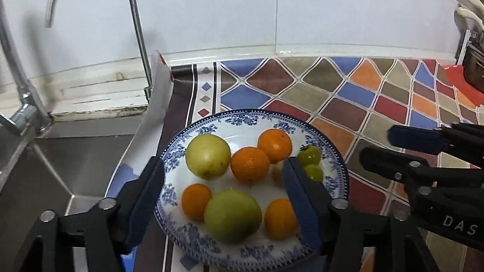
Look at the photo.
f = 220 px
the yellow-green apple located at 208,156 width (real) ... 0.05 meters.
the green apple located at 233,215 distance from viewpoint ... 0.16 meters.
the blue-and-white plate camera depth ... 0.23 meters.
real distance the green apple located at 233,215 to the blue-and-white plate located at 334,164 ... 0.14 meters.
